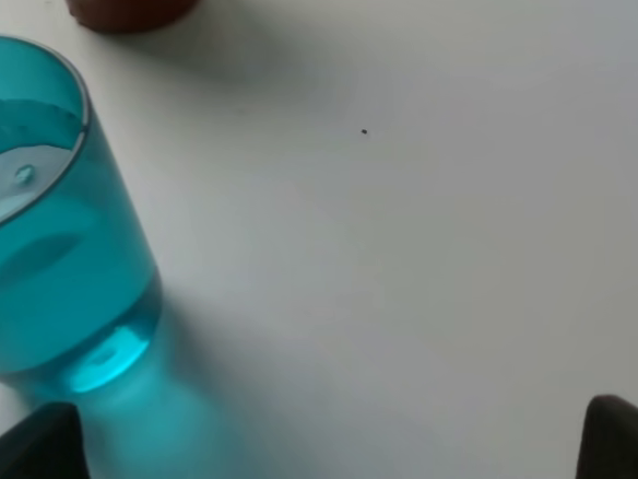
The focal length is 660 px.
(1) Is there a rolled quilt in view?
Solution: No.
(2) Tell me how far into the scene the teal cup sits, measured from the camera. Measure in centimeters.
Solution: 15
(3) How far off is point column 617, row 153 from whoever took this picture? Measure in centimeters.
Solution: 27
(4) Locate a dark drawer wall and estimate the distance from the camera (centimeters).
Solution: No dark drawer wall in view.
